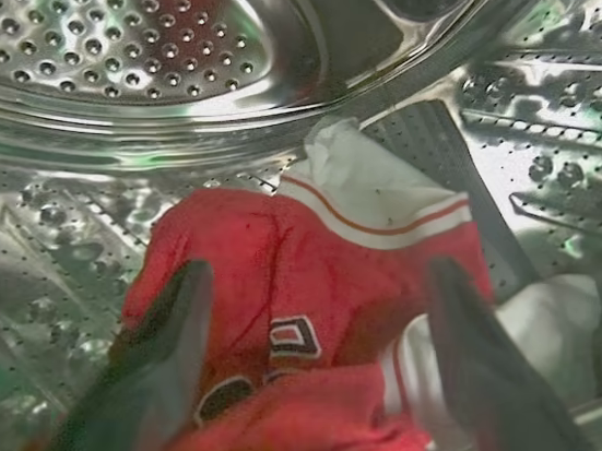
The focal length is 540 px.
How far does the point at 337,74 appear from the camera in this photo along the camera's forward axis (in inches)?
15.53

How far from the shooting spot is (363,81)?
0.397 meters

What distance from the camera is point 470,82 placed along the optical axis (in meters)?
0.360

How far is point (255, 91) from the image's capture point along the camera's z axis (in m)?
0.395

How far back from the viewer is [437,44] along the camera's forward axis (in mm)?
381

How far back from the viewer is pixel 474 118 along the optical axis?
344 millimetres

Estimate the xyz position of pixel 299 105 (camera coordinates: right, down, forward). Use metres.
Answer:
(-0.001, -0.088, 0.401)

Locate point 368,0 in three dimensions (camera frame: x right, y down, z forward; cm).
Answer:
(4.4, -14.8, 35.7)

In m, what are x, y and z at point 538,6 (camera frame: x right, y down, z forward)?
(0.156, -0.145, 0.350)

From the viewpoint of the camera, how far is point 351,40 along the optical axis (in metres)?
0.376

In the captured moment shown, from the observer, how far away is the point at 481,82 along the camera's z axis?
14.06 inches

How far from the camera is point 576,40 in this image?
0.327 metres
